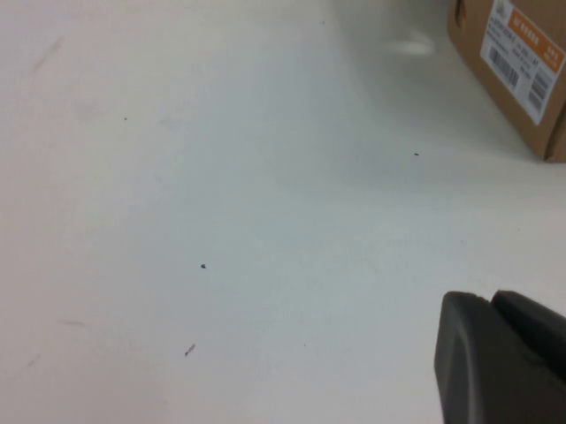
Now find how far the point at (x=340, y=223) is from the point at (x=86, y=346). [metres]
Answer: It comes to 0.151 metres.
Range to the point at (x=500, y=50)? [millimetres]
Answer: That's 399 millimetres.
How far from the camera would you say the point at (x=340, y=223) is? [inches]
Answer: Maybe 12.3 inches.
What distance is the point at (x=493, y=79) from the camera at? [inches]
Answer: Somewhere near 16.2 inches.
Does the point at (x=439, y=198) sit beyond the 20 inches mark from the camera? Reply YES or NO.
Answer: NO
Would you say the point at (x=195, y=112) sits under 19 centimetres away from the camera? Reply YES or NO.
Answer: NO
